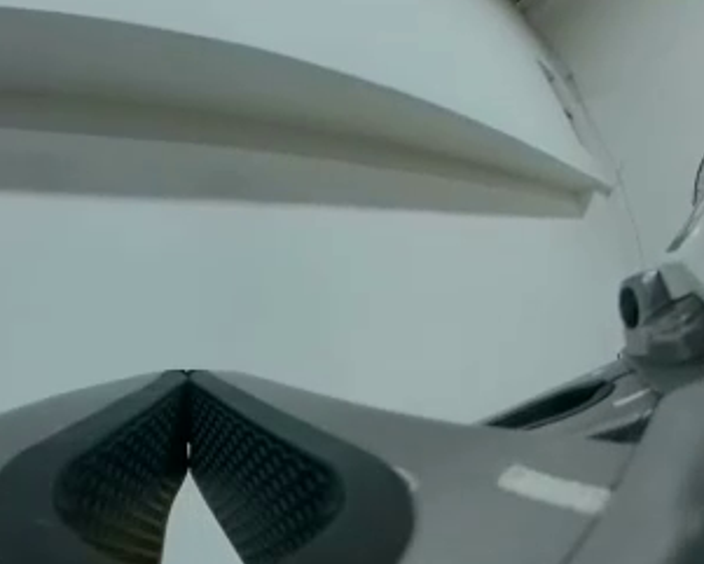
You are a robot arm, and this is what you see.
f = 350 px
Question: how far between the surface at (398, 373) and the surface at (405, 438)
Answer in cm.
Answer: 64.7

Question: Let me know the depth of the surface at (405, 438). Answer in cm.
Answer: 8.5

Question: Looking at this photo, what's the depth of the surface at (192, 221), in cm?
Answer: 47.4

